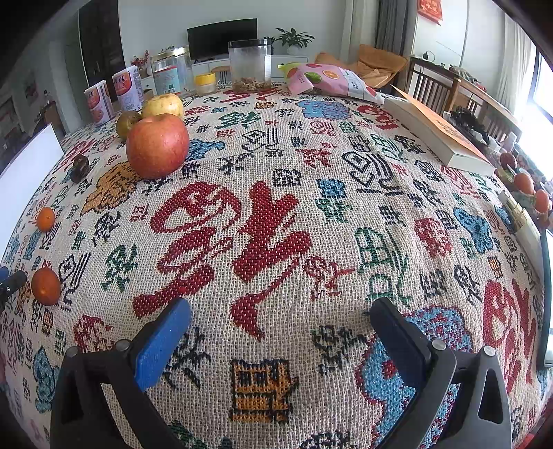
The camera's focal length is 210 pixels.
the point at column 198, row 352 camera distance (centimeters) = 9.3
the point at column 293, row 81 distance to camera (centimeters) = 30.1
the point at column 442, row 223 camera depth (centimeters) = 14.6
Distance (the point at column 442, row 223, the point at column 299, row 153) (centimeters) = 14.6
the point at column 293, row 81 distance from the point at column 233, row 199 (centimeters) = 29.0
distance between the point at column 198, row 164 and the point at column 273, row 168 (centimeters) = 6.9
